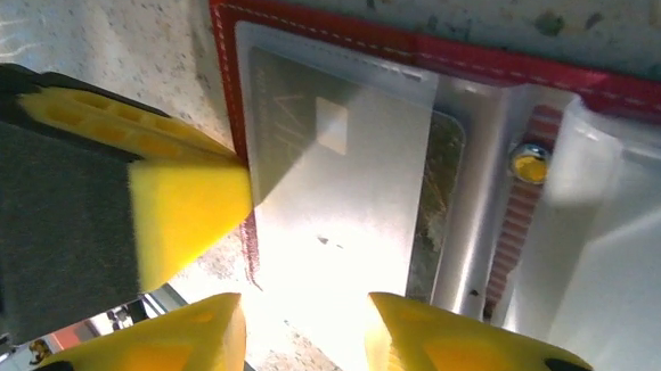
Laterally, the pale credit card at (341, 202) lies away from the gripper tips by 0.8 cm to the right.
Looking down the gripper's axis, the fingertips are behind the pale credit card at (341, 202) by 1.5 cm.
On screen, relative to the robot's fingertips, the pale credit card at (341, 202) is higher.
